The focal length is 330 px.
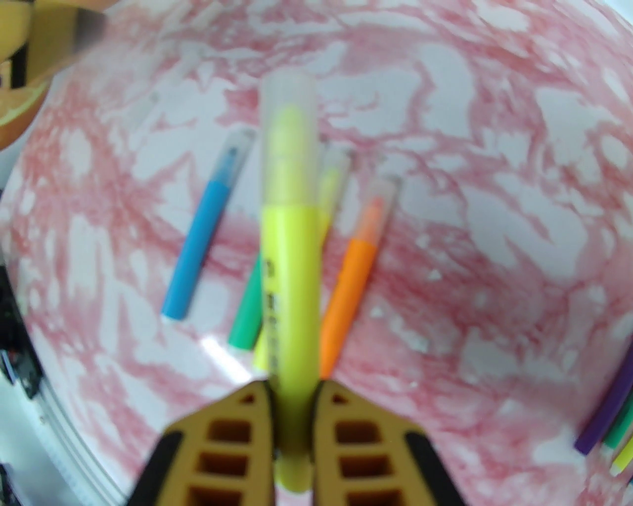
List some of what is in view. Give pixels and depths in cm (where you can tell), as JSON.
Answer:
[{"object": "clear cap", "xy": [290, 133]}, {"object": "yellow pen", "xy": [292, 256], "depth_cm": 7.9}]

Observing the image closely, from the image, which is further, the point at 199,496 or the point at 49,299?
the point at 49,299

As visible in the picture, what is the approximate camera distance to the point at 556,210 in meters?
0.14

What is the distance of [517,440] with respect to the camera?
12.6cm

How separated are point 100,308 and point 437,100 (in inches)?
11.64

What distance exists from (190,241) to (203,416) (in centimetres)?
14.4

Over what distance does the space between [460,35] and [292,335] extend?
0.760ft

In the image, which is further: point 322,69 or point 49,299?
point 49,299

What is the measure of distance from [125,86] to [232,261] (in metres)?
0.24

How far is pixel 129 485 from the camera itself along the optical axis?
7.89 inches

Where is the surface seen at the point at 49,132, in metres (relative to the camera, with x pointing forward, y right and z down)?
(0.332, -0.338, -0.146)

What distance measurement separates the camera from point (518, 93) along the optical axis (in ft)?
0.53

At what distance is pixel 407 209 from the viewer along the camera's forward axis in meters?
0.17

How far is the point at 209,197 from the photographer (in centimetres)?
20.1

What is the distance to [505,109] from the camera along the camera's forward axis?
0.16m

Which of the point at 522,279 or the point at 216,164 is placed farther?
the point at 216,164

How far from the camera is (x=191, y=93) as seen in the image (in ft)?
0.80

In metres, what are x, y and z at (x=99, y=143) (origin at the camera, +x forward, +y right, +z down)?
(0.276, -0.197, -0.096)
